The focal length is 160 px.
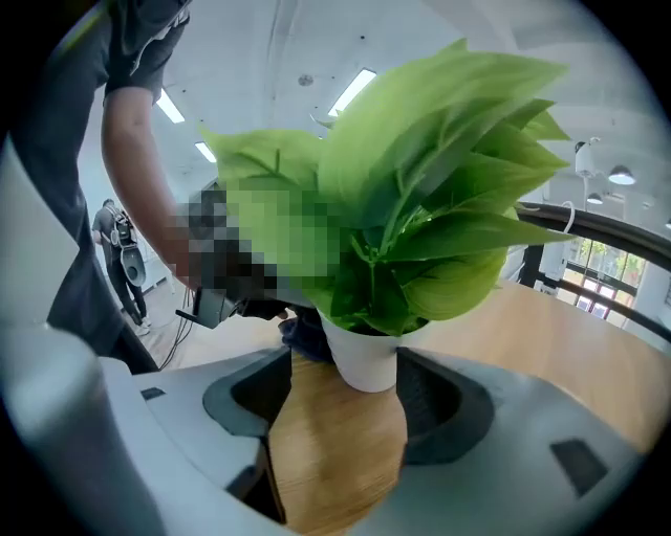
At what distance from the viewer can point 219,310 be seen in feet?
0.506

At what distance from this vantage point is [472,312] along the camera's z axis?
26.0cm

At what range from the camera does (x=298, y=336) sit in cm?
21.2
